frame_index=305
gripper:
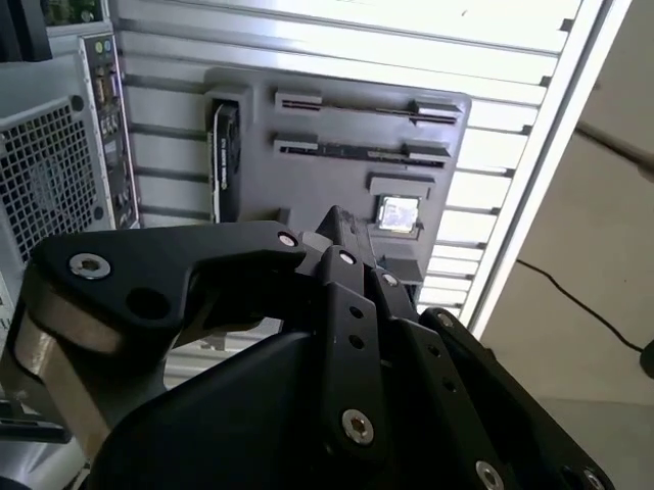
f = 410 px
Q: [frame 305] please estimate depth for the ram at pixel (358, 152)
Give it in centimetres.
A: 34.1
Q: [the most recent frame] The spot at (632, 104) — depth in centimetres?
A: 111.3
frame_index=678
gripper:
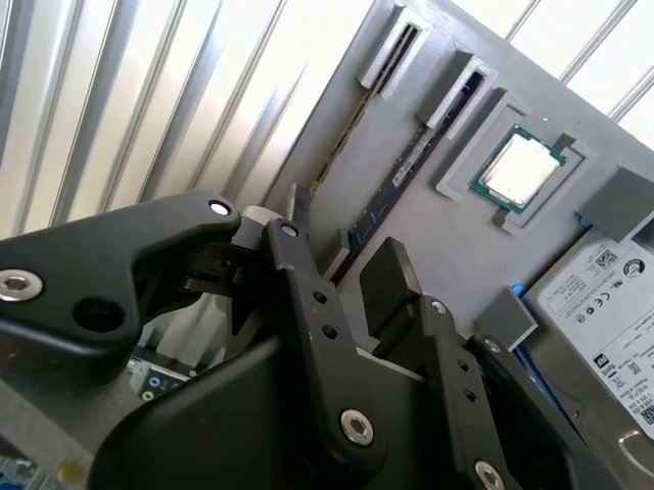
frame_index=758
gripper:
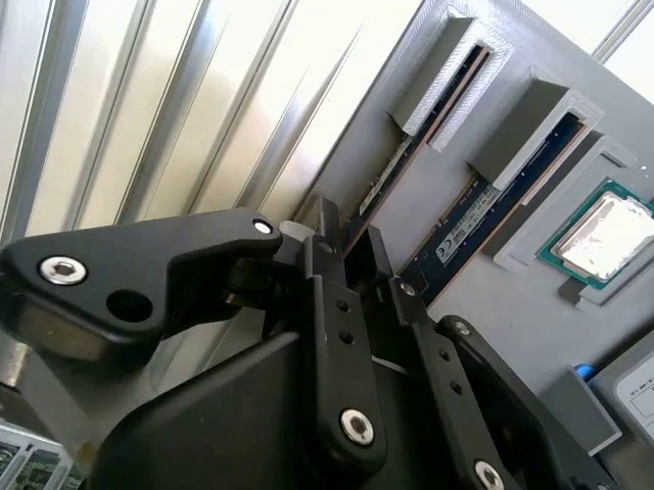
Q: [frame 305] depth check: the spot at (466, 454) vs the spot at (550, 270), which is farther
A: spot at (550, 270)
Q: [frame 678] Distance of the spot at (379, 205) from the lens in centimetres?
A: 21.7
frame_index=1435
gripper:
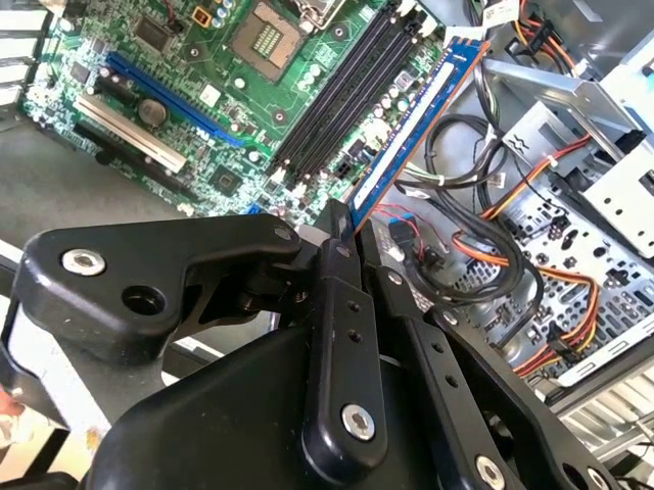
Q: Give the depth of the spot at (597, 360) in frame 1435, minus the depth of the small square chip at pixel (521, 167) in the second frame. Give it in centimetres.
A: 3.6
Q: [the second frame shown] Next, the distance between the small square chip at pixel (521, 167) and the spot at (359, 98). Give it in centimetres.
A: 9.1
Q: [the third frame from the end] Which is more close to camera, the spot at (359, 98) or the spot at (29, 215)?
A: spot at (359, 98)
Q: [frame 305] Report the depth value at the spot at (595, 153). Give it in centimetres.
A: 119.3
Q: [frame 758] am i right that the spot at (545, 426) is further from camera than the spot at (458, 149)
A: nope
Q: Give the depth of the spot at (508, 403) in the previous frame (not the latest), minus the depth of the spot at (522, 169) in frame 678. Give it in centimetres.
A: -11.4
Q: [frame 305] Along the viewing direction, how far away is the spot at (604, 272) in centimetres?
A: 143.0
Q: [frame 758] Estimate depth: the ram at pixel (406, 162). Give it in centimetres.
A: 12.3
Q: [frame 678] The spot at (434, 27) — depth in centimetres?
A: 18.5
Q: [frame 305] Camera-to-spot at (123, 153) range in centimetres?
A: 33.1
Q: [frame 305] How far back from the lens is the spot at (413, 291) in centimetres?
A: 38.1
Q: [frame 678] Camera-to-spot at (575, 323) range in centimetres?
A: 21.7
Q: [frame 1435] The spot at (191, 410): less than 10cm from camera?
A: yep
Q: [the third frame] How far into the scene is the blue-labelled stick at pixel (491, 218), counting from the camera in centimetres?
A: 13.8
